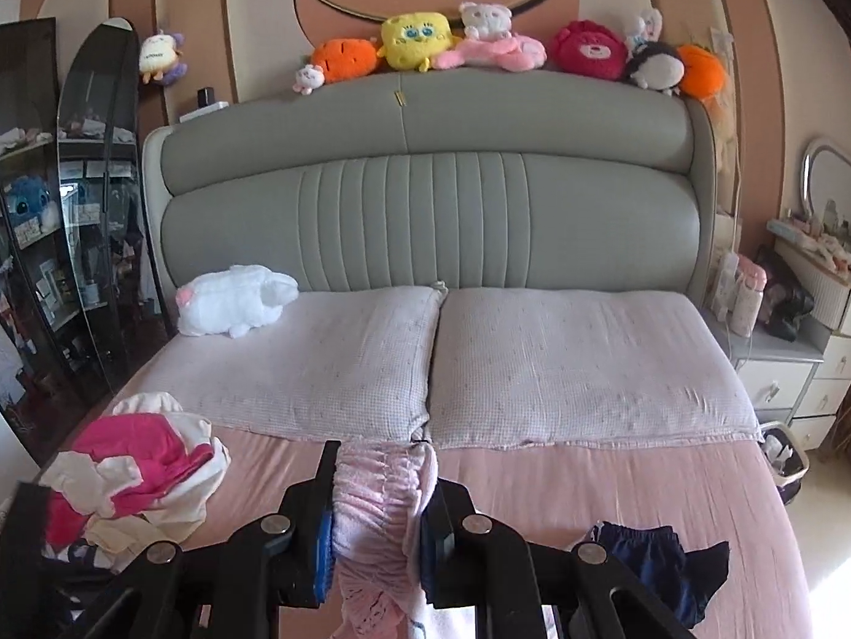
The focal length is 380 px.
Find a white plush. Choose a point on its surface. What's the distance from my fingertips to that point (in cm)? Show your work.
Where the fingertips would meet: pixel (383, 456), depth ≈ 12.9 cm
White plush: pixel (233, 301), depth ≈ 79.7 cm
Ahead = object depth - fingertip depth = 79.7 - 12.9 = 66.8 cm
Right of the fingertips ≈ -32.7 cm
Down from the fingertips ≈ -14.9 cm
Total distance = √(ahead² + right² + down²) = √(66.8² + (-32.7)² + (-14.9)²) = 75.9 cm
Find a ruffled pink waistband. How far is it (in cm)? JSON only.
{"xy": [374, 516], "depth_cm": 9.3}
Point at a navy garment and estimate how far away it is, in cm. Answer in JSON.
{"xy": [657, 565], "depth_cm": 32.7}
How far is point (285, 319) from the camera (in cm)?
84.7
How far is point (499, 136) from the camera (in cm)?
70.3
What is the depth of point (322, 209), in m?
0.816
